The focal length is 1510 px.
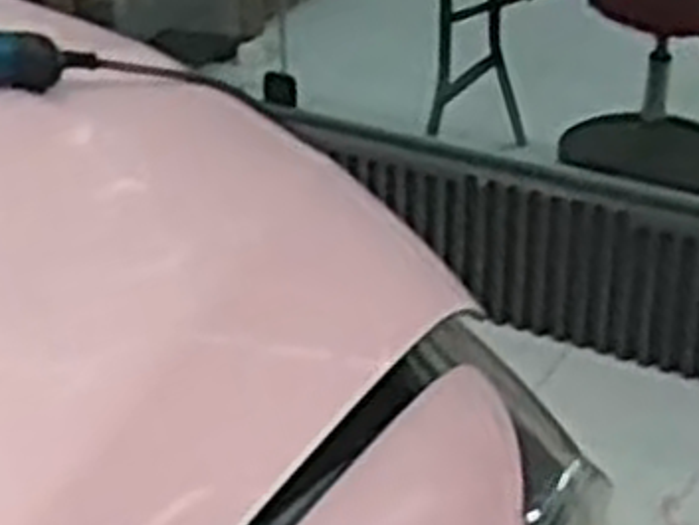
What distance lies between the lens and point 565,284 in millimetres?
2870

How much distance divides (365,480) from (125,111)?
312 mm

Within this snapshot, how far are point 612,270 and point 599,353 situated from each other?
7.06 inches

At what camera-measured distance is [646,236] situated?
2.703 metres

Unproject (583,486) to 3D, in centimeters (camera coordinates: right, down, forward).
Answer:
(15.1, 14.5, 96.6)

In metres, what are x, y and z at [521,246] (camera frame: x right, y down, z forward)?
(0.330, -0.030, 2.869)

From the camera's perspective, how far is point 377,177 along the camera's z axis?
9.573 feet

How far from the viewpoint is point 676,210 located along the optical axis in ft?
8.814

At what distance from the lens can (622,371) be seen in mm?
2807

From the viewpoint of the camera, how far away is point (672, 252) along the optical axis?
2.682m

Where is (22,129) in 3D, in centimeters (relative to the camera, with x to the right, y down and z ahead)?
(-21.6, -8.8, 101.3)

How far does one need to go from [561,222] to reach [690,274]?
267 mm

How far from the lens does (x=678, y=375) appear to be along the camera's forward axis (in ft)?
9.197

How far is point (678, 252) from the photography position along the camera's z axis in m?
2.669

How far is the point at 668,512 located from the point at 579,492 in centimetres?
157.0

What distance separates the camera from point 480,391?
3.088 ft
